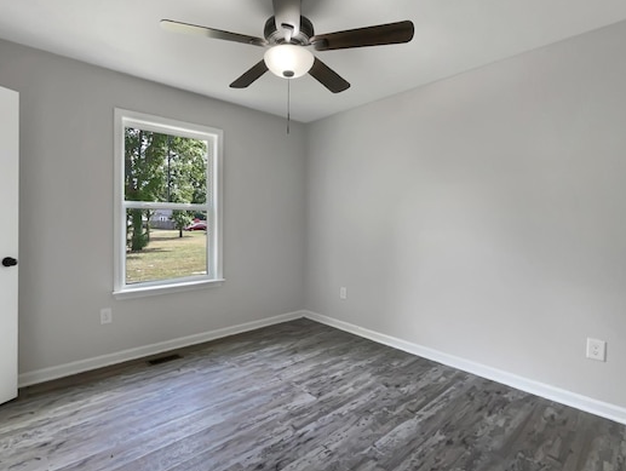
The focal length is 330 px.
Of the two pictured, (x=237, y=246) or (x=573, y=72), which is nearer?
(x=573, y=72)

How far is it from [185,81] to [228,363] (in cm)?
252

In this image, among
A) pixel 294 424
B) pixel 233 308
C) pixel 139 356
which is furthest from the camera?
pixel 233 308

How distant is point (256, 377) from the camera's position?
8.51 ft

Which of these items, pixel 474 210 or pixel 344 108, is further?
pixel 344 108

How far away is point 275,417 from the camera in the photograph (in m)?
2.06

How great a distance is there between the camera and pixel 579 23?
7.23ft

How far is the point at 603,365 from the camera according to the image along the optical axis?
220 cm

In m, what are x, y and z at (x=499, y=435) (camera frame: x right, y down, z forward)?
(1.09, 1.17, 1.96)

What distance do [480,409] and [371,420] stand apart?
0.76m

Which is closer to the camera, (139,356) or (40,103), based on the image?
(40,103)

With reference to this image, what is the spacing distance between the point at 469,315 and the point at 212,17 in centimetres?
288

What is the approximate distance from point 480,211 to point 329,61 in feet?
5.52

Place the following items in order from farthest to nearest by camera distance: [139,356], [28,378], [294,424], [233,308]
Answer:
[233,308] → [139,356] → [28,378] → [294,424]

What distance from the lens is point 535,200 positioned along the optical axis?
8.16 ft

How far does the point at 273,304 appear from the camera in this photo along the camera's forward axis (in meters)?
3.97

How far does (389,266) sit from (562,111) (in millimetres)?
1797

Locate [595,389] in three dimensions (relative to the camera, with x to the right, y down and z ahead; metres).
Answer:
(1.84, 1.01, 2.22)

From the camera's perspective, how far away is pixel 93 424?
1923mm

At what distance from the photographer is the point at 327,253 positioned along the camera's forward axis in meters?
4.01

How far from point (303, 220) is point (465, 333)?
2.25m

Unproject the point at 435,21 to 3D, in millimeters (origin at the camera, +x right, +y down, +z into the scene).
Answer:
(757, -1334, 2169)

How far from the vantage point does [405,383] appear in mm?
2565
